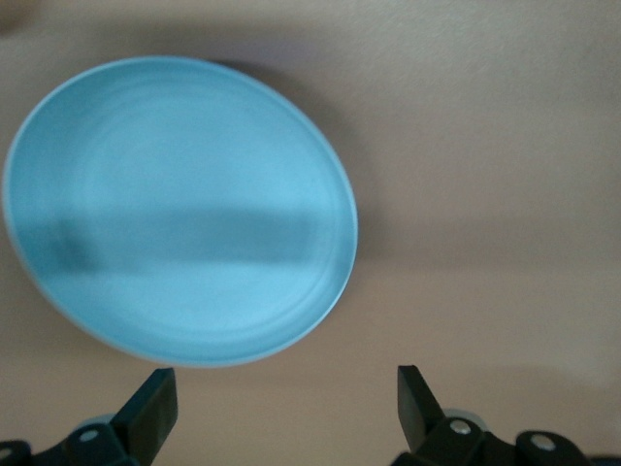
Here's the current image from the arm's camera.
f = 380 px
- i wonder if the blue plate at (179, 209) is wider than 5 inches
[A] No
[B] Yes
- [B]
